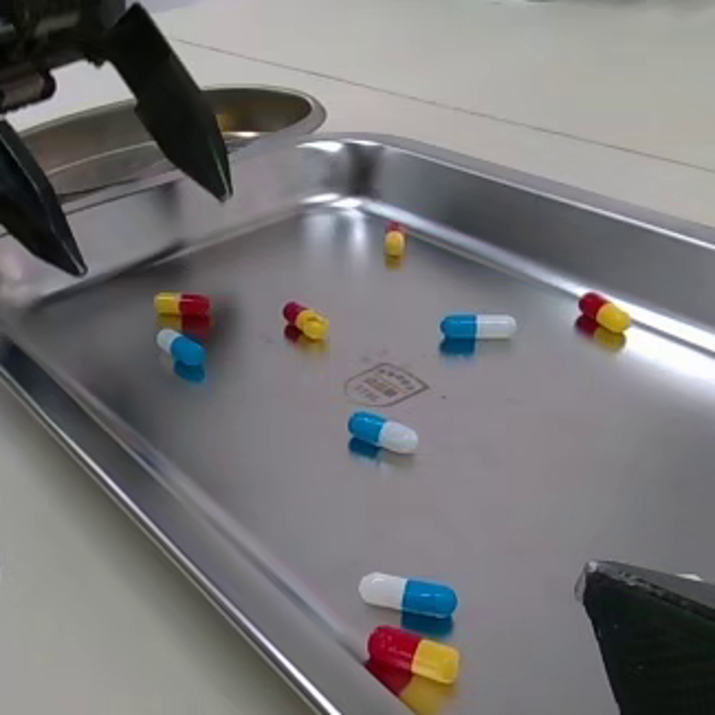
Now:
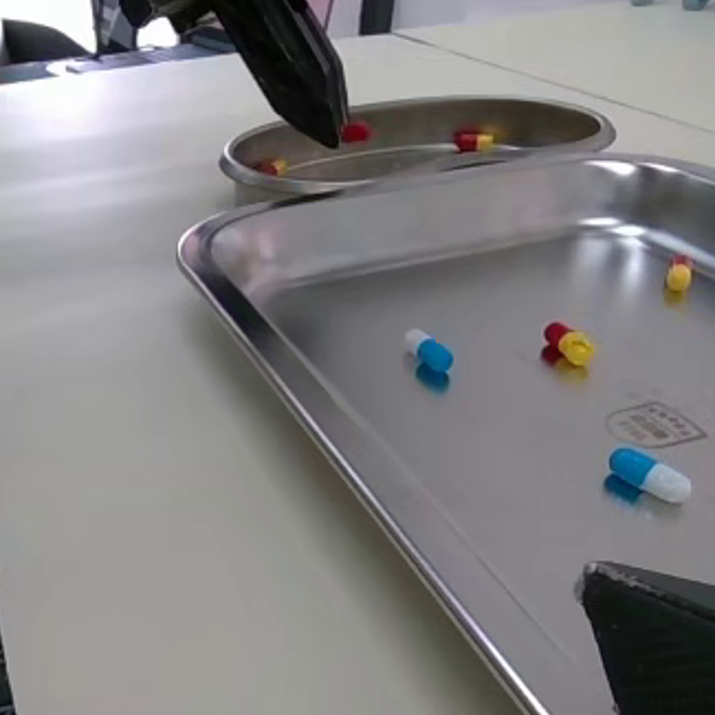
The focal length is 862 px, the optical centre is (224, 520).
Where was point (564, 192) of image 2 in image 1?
[286, 175]
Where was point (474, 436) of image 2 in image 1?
[231, 422]
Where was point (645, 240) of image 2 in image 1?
[363, 210]
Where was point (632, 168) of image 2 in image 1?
[340, 145]
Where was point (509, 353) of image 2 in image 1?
[254, 336]
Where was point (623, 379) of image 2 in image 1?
[356, 345]
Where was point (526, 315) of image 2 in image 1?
[267, 298]
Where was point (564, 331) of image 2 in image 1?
[299, 309]
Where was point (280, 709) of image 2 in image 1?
[84, 713]
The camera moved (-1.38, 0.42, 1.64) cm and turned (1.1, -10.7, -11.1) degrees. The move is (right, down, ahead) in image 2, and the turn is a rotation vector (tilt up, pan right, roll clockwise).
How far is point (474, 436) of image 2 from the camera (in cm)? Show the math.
Same point in image 1: (231, 422)
Lens distortion: small
Without the rotation = (231, 422) rotated by (-1.1, 10.7, 11.1) degrees = (411, 456)
Shift in x = 411 - 474 = -63 px
Pixels from centre = 411 - 224 = 187 px
Depth = (focal length * move right - pixels from centre * move ahead) / shift = (862 * (-1.38) - 187 * 1.64) / (-63) = (-1189.56 - 306.68) / (-63) = -1496.24 / (-63) = 23.7 cm
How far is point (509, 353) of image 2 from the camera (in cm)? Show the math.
Same point in image 1: (254, 336)
Lens distortion: small
Without the rotation = (254, 336) rotated by (-1.1, 10.7, 11.1) degrees = (451, 374)
Shift in x = 451 - 509 = -58 px
Pixels from centre = 451 - 224 = 227 px
Depth = (focal length * move right - pixels from centre * move ahead) / shift = (862 * (-1.38) - 227 * 1.64) / (-58) = (-1189.56 - 372.28) / (-58) = -1561.84 / (-58) = 26.9 cm
